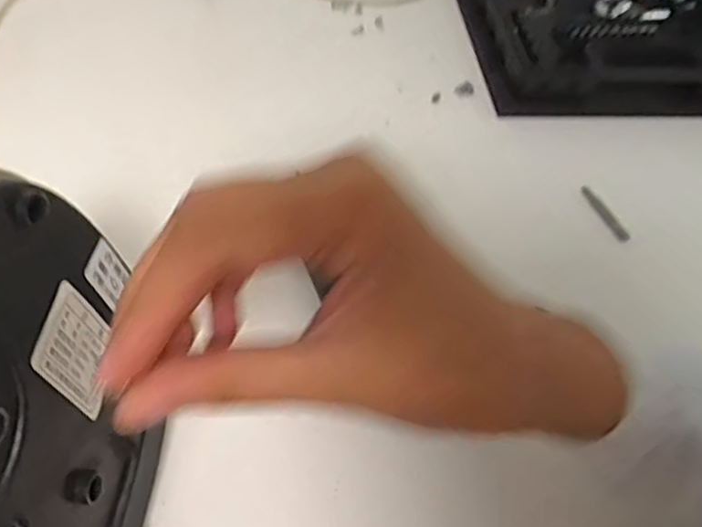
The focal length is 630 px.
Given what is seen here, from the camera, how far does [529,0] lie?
562 millimetres

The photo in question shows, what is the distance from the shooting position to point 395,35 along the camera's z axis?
554mm

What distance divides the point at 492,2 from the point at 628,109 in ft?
0.470

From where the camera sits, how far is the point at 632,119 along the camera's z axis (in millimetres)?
516

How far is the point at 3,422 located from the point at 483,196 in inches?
15.30

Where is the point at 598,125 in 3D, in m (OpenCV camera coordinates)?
(0.196, -0.112, 0.517)

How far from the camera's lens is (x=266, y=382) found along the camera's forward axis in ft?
0.512

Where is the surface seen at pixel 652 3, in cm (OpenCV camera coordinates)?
(27.8, -24.4, 59.6)

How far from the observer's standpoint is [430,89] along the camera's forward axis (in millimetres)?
515

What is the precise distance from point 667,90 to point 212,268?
47.6 cm

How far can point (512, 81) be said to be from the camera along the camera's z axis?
506 mm

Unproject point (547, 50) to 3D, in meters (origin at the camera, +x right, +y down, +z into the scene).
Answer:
(0.157, -0.173, 0.512)

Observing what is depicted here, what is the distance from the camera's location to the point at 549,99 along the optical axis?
50.8 cm

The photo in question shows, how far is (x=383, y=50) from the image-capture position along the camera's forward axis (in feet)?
1.782

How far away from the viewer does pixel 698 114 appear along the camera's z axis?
52.2cm

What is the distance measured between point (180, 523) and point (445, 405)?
0.633 feet

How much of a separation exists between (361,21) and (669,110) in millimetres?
263
